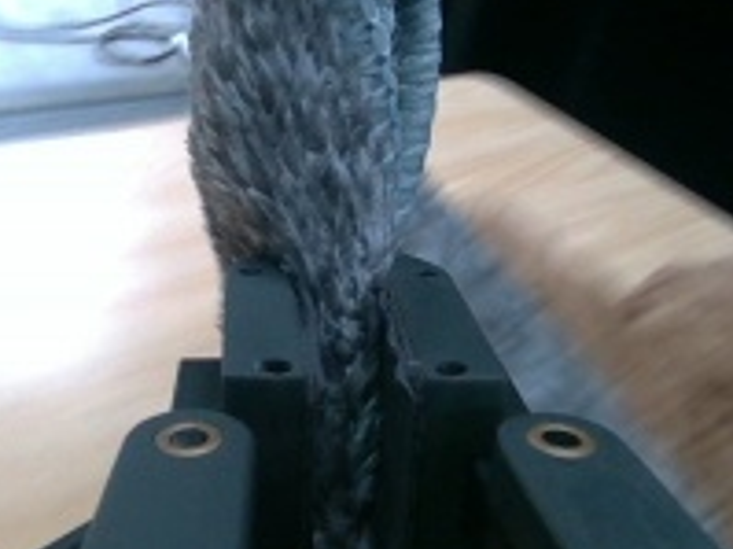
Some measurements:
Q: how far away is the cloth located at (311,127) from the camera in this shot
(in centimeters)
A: 10.5
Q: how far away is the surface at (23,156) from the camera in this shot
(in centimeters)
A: 46.4
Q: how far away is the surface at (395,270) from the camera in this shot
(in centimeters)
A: 10.9
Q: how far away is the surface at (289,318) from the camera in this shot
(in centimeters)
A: 9.3
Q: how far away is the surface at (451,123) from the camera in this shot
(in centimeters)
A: 61.2
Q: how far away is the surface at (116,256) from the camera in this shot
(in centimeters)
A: 40.6
